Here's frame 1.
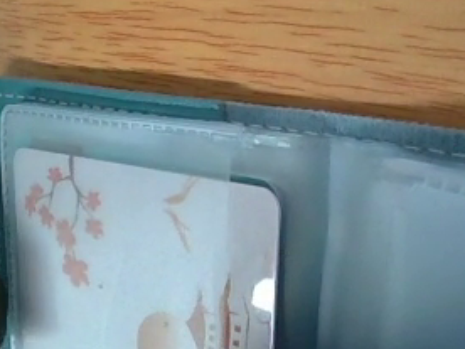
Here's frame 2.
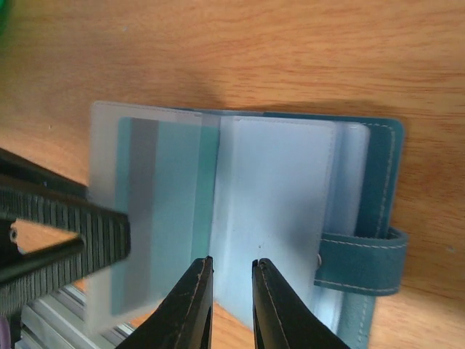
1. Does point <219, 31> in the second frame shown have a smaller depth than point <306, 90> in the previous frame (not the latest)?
No
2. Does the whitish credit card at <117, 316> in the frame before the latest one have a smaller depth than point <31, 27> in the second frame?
Yes
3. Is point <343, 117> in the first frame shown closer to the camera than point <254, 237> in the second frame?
Yes
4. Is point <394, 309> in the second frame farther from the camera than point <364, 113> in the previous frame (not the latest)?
Yes
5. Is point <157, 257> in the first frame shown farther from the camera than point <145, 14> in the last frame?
No
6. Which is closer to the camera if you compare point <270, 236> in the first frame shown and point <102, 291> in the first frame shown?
Point <270, 236> in the first frame shown
